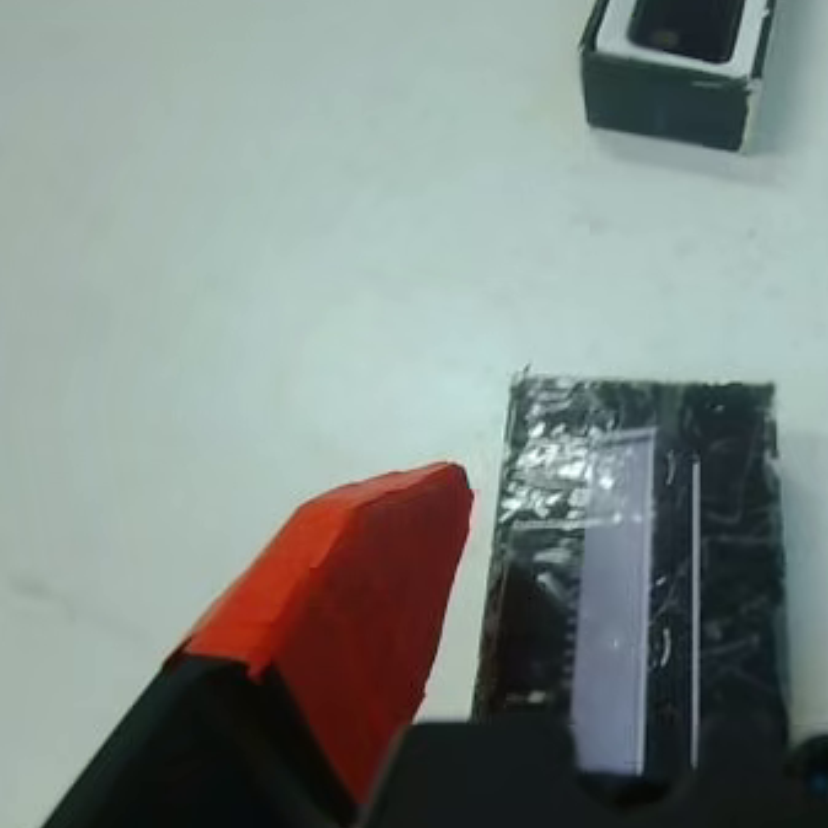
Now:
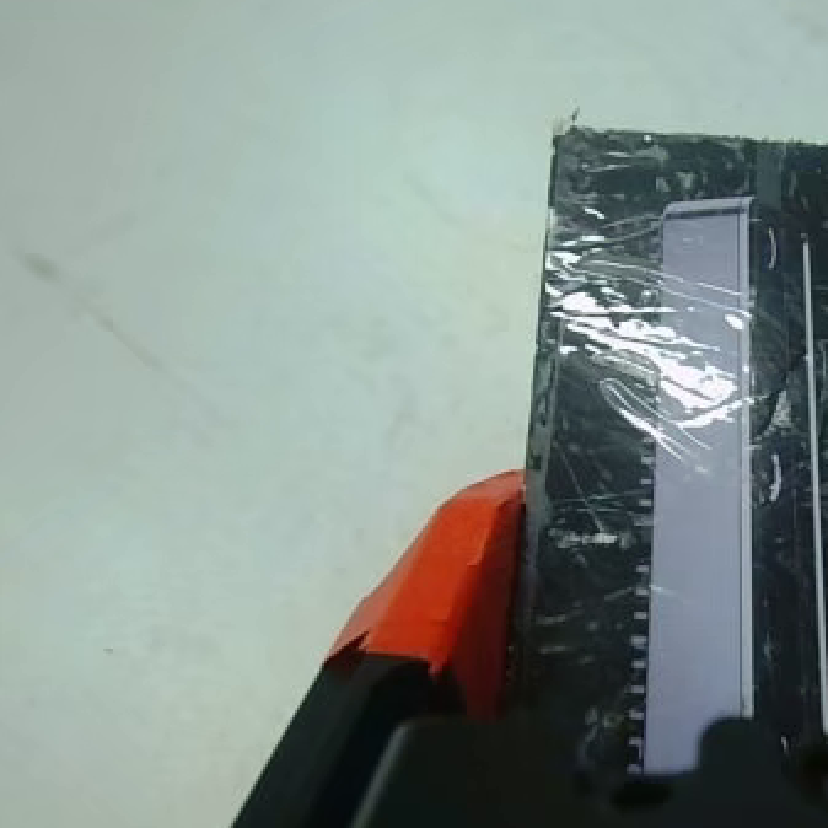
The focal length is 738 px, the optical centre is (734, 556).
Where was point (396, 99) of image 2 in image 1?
[277, 376]
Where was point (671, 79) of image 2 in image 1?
[489, 297]
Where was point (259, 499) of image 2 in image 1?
hidden
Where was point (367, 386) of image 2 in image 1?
hidden
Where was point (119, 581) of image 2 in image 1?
hidden
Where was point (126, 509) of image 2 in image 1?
hidden
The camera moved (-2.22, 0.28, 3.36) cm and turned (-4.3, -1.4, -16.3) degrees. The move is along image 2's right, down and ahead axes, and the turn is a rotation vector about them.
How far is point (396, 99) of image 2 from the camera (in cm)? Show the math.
In image 1: (277, 376)
Lens distortion: small
Corrected for the turn = (277, 376) rotated by (4.3, 1.4, 16.3) degrees = (366, 198)
Disparity in y = 198 - 99 = 99 px
Pixels from centre = 198 - 556 = -358 px
Depth = (focal length · move down - pixels from centre · move ahead) / disparity = (738 · 0.28 - (-358) · 3.36) / 99 = (206.64 - (-1202.88)) / 99 = 1409.52 / 99 = 14.2 cm
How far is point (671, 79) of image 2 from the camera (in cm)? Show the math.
In image 1: (489, 297)
Lens distortion: small
Corrected for the turn = (489, 297) rotated by (4.3, 1.4, 16.3) degrees = (593, 177)
Disparity in y = 177 - 79 = 98 px
Pixels from centre = 177 - 556 = -379 px
Depth = (focal length · move down - pixels from centre · move ahead) / disparity = (738 · 0.28 - (-379) · 3.36) / 98 = (206.64 - (-1273.44)) / 98 = 1480.08 / 98 = 15.1 cm
